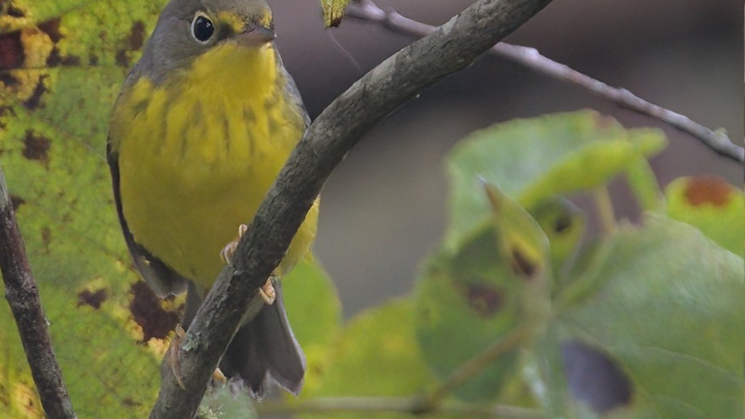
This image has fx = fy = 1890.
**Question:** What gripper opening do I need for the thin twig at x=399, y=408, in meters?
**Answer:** 0.005 m.

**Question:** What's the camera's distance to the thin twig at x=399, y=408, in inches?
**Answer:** 20.9 in.

